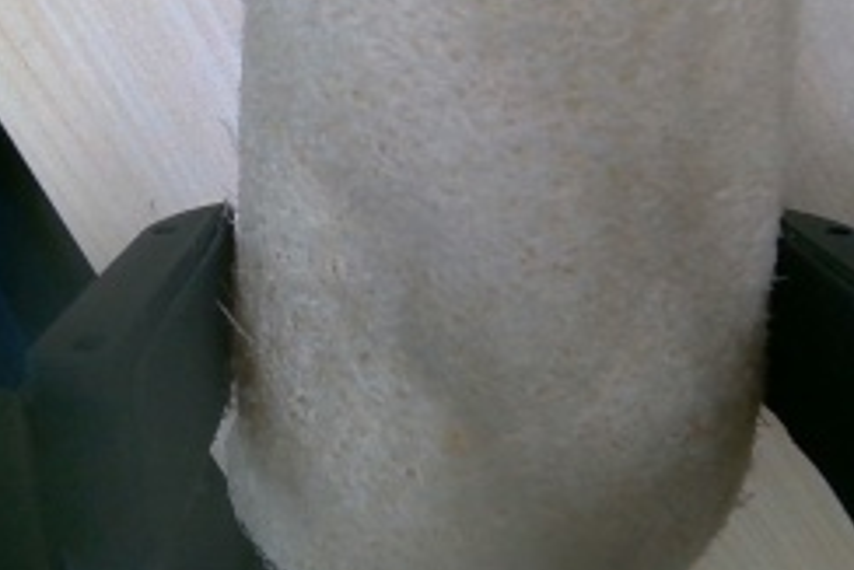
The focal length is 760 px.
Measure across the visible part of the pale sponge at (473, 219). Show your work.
Physical span: about 5.6 cm
Edges: (237, 207), (776, 235)
Span in pixels = sqrt((776 - 237)^2 + (235 - 207)^2) = 540 px
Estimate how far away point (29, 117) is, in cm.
16.1
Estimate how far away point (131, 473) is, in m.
0.067
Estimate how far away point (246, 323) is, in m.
0.083
